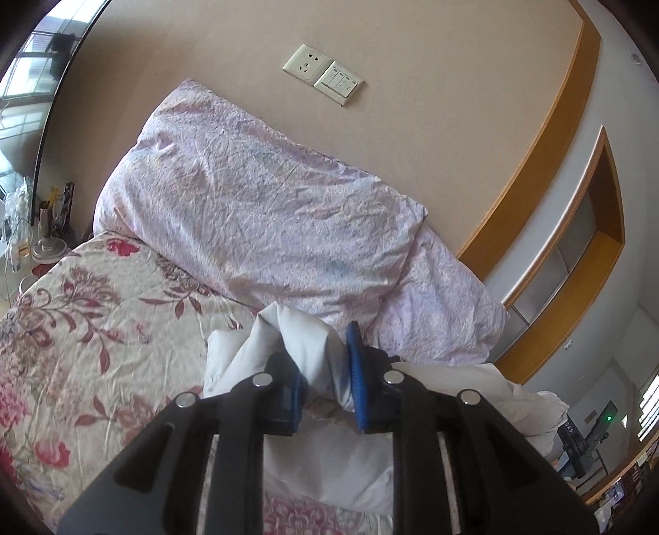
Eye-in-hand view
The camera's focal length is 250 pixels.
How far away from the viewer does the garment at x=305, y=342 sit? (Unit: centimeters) 9.6 cm.
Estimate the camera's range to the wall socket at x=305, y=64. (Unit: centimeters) 43.0 cm.
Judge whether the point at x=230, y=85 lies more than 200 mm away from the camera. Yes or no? Yes.
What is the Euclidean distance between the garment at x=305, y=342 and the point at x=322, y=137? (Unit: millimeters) 533 mm.
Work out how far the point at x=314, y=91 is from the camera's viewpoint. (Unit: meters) 0.466 m.
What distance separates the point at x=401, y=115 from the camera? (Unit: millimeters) 504 mm.
